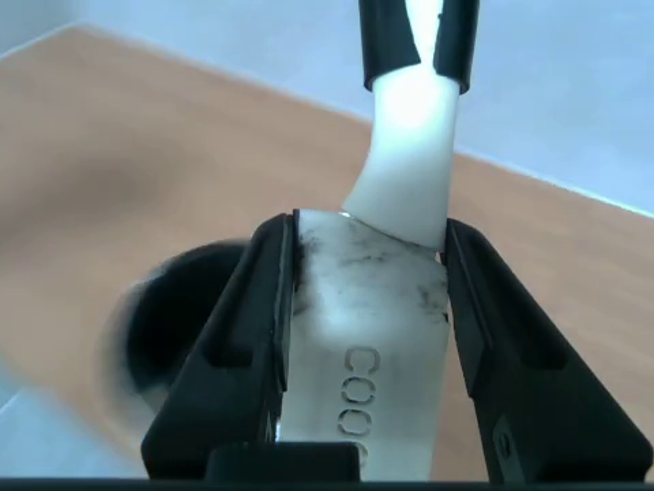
Need the farther of the holder at 168,340 and the spot at pixel 226,71 from the camera. the spot at pixel 226,71
Estimate depth: the spot at pixel 519,57. 553 millimetres
Give me the range from the camera to the spot at pixel 284,116. 803 millimetres
